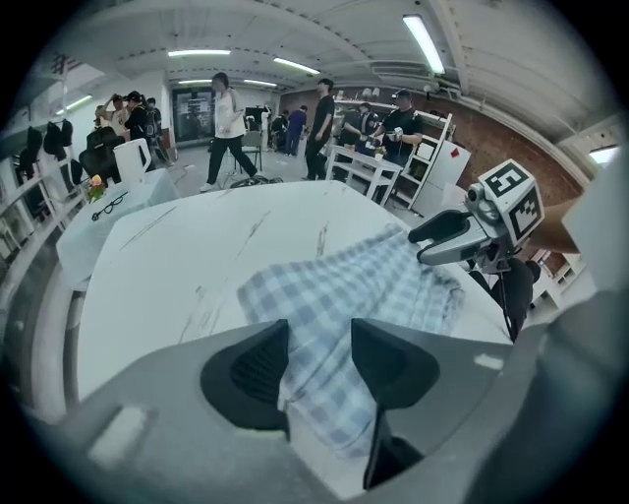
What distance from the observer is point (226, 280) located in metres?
0.163

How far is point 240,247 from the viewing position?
0.207m

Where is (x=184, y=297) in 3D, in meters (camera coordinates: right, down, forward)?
(-0.154, 0.059, 0.132)

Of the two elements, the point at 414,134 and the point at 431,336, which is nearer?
the point at 431,336

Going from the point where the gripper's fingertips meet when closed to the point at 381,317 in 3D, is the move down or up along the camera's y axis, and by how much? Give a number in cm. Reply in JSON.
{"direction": "down", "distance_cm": 2.5}

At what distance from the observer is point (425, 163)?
7.312 feet

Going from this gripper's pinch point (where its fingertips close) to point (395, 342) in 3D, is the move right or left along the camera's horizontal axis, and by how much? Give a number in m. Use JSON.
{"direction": "right", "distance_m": 0.028}

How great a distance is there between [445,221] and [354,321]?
227 mm

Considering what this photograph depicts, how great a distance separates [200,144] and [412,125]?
679.4 cm

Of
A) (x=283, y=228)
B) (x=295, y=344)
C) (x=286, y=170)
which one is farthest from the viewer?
(x=286, y=170)

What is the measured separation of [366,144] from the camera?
1.420 m

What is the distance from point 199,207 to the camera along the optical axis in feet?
0.851

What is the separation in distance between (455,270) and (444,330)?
0.628 ft

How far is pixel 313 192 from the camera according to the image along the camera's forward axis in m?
0.399

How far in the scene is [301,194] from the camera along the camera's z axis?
376 mm

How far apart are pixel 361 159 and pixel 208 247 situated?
5.575 ft

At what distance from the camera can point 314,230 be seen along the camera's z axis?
26.7cm

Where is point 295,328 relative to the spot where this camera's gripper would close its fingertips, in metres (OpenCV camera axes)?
(-0.027, 0.018, 0.008)

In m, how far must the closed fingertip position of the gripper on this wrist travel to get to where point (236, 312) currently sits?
0.098

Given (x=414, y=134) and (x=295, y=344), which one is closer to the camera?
(x=295, y=344)

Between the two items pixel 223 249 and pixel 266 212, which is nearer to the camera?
pixel 223 249

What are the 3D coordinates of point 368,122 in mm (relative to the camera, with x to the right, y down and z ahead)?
(524, -1292, 1233)

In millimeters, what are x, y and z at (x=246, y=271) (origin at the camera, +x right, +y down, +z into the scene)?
(-92, 32, 178)

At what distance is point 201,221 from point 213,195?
114 mm

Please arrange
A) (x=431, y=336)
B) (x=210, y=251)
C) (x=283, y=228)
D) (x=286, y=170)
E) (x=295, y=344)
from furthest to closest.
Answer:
1. (x=286, y=170)
2. (x=283, y=228)
3. (x=210, y=251)
4. (x=295, y=344)
5. (x=431, y=336)

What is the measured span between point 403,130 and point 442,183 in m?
1.424

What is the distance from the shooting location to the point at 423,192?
2.369 meters
